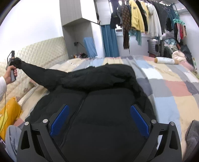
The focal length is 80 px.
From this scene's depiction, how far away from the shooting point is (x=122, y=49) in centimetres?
204.4

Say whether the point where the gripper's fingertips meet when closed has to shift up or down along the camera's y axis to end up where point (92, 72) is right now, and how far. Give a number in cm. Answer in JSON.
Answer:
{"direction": "up", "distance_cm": 8.9}

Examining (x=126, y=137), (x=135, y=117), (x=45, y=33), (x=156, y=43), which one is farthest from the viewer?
(x=156, y=43)

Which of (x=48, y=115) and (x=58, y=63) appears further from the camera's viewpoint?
(x=58, y=63)

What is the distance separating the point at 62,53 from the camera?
112.2cm

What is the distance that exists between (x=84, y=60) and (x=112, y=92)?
0.826 m

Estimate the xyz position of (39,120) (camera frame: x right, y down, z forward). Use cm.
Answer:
(-24.5, 15.3, 21.9)

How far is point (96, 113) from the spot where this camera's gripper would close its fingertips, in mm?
128

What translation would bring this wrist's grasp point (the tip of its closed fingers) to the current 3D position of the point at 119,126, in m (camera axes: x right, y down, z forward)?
(0.058, 0.088, 0.059)

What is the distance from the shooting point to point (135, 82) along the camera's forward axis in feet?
1.014

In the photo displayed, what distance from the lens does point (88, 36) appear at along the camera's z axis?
1.343 metres

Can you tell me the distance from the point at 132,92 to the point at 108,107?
13.0 cm

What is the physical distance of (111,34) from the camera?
5.906 feet

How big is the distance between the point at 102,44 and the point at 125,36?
808 millimetres

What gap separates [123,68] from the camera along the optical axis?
13.88 inches

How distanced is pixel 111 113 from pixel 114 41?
2.130m

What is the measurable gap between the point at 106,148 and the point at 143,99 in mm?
213

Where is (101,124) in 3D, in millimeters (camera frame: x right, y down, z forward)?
(9, 121, 201)

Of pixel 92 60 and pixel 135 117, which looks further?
pixel 92 60

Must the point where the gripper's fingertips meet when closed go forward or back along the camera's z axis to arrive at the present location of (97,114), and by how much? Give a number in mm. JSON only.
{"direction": "forward", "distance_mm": 105}

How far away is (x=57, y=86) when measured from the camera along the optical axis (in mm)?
448

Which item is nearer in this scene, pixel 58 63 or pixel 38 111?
pixel 38 111

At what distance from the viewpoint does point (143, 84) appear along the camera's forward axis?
0.385 meters

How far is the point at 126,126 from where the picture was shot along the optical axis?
0.186m

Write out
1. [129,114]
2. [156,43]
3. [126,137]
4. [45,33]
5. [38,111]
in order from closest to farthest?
1. [126,137]
2. [129,114]
3. [38,111]
4. [45,33]
5. [156,43]

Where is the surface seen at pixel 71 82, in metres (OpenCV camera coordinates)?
(-0.137, -0.002, 0.376)

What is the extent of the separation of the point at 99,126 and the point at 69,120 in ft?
0.340
